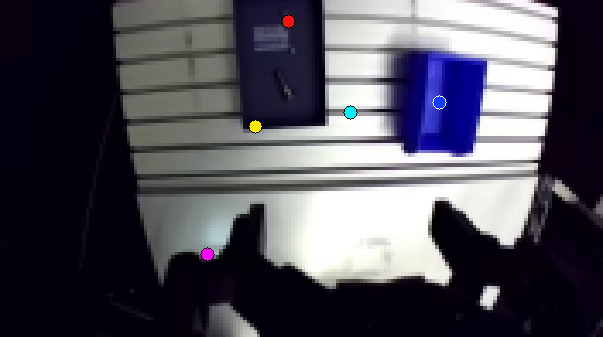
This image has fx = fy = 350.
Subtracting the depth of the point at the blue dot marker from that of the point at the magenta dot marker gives 8.0cm.
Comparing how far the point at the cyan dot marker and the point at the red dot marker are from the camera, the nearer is the point at the red dot marker.
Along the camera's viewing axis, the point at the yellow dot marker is 52.1cm out.
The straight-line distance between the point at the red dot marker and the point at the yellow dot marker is 16.8cm.
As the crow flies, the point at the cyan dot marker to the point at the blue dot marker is 15.5cm.
